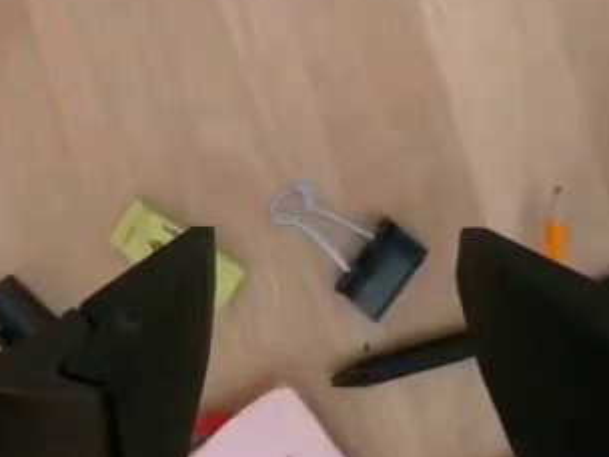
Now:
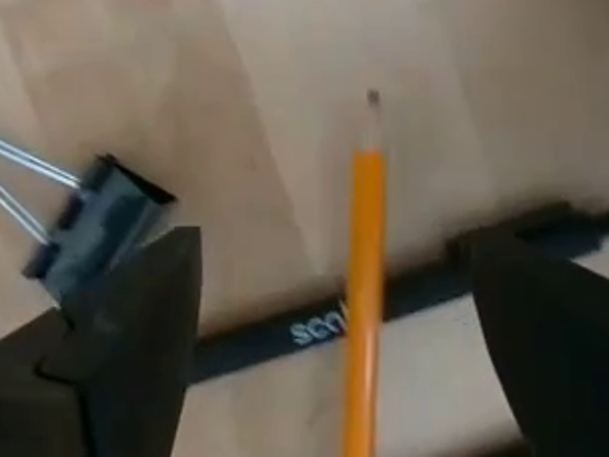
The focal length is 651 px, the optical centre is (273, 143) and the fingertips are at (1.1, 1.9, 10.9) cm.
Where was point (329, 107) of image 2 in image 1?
[525, 194]
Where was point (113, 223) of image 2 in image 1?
[394, 263]
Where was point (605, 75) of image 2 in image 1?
out of view
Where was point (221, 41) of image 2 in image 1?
[458, 151]
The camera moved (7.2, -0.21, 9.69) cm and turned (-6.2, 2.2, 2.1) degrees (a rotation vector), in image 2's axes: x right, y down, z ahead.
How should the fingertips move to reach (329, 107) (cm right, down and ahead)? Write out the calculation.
In image 1: (525, 194)
Lens distortion: small
With the camera's turn undone = (525, 194) rotated by (6.2, -2.2, -2.1) degrees = (497, 115)
Disparity in x = 497 − 329 = 168 px
Pixels from centre = 497 − 273 = 224 px
Depth = (focal length × move right − pixels from centre × move ahead) ÷ disparity = (651 × 7.2 − 224 × 9.69) ÷ 168 = (4687.2 − 2170.56) ÷ 168 = 2516.64 ÷ 168 = 15.0 cm
Right of the camera = (x − centre x) × depth ÷ focal length = (329 − 273) × 15.0 ÷ 651 = 1.3 cm
Down from the camera = (y − centre y) × depth ÷ focal length = (107 − 143) × 15.0 ÷ 651 = -0.8 cm
From the fingertips = (right, down, depth) − fingertips = (1.3, -0.8, 15.0) − (1.1, 1.9, 10.9) = (0.2, -2.7, 4.1) cm
Would the fingertips close on that exact spot? no
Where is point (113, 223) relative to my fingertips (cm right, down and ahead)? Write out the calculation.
In image 1: (394, 263)
Lens distortion: small
With the camera's turn undone = (394, 263) rotated by (6.2, -2.2, -2.1) degrees = (370, 187)
Disparity in x = 370 − 113 = 257 px
Pixels from centre = 370 − 273 = 97 px
Depth = (focal length × move right − pixels from centre × move ahead) ÷ disparity = (651 × 7.2 − 97 × 9.69) ÷ 257 = (4687.2 − 939.93) ÷ 257 = 3747.27 ÷ 257 = 14.6 cm
Right of the camera = (x − centre x) × depth ÷ focal length = (113 − 273) × 14.6 ÷ 651 = -3.6 cm
Down from the camera = (y − centre y) × depth ÷ focal length = (223 − 143) × 14.6 ÷ 651 = 1.8 cm
From the fingertips = (right, down, depth) − fingertips = (-3.6, 1.8, 14.6) − (1.1, 1.9, 10.9) = (-4.7, -0.1, 3.7) cm
Would the fingertips close on that exact spot? no
